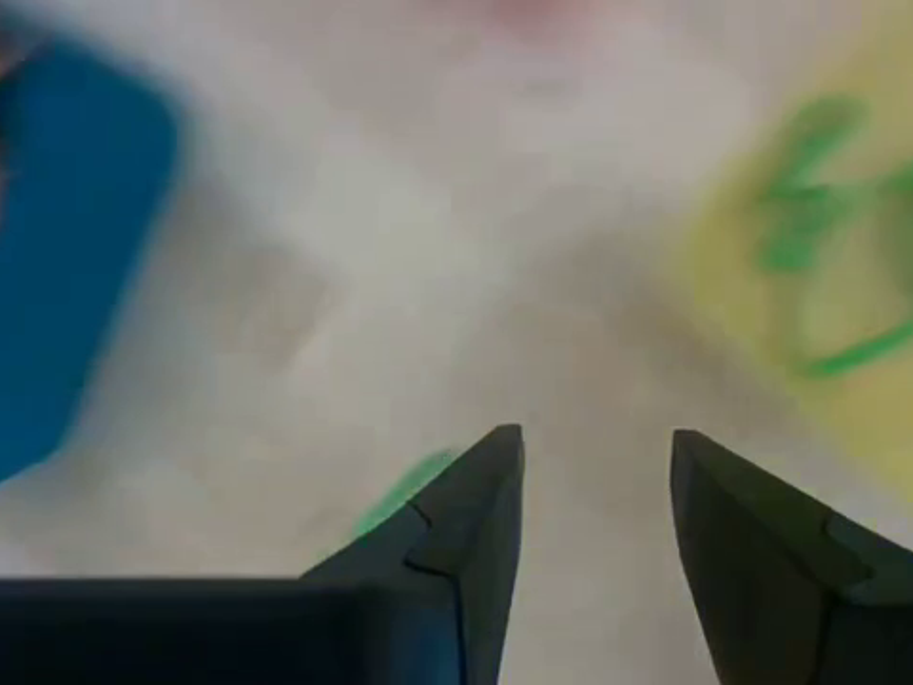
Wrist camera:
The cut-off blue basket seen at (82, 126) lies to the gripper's left.
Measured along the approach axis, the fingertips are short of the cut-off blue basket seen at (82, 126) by 14.6 cm.
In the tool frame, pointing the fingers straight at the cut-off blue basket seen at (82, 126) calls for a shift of 18.3 cm to the left and 5.2 cm up.
